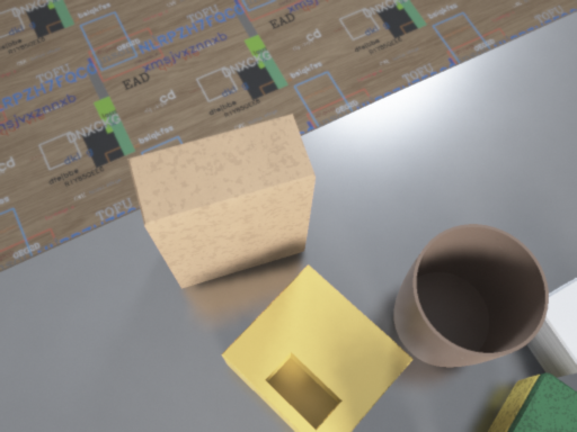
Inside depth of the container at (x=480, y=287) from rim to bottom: 6 centimetres
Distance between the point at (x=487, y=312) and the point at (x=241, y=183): 16 centimetres
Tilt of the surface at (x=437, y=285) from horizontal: 0°
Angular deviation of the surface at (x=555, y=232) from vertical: 90°
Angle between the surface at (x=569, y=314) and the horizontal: 0°
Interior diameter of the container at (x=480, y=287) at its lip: 5 centimetres
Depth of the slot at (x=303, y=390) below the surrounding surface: 2 centimetres
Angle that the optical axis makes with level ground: 69°
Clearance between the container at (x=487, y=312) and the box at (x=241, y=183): 5 centimetres
